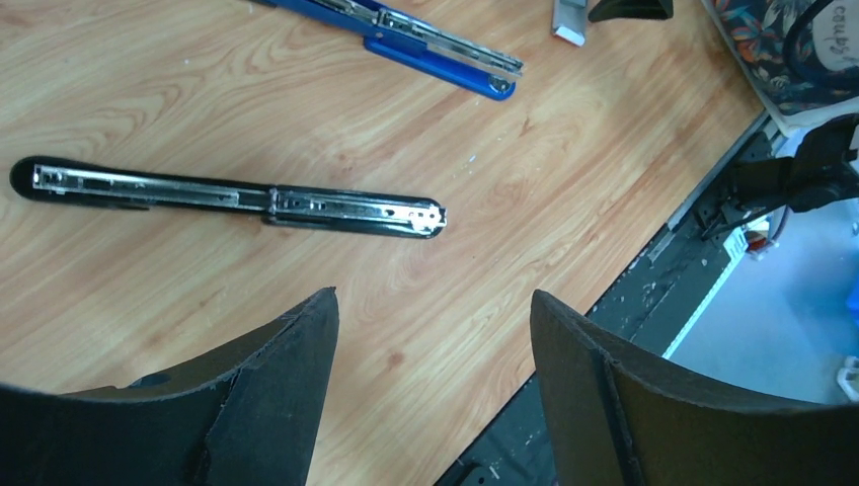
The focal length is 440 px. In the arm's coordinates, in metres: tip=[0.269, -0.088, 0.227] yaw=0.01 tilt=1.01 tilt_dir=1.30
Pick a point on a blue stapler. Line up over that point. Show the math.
Blue stapler: pixel (401, 37)
Spot straight below the gripper: (320, 281)
Offset right in the picture ~ 0.055 m
Offset up in the picture ~ 0.201 m
Picture right, in the arm's axes = (cos(yaw), sin(yaw)) = (cos(0.01), sin(0.01)) = (1.000, 0.010)
Picture up, in the arm's axes = (-sin(yaw), cos(yaw)) = (-0.010, 1.000)
Move = offset right * picture right + offset up * picture up = 0.055 * (1.000, 0.010) + 0.201 * (-0.010, 1.000) = (0.053, 0.202) m
Goal = tip + move = (0.269, -0.088) + (0.053, 0.202) = (0.322, 0.114) m
Distance to move = sqrt(0.053**2 + 0.202**2) = 0.209 m
Already lined up (within 0.02 m)? 0.209 >= 0.02, so no
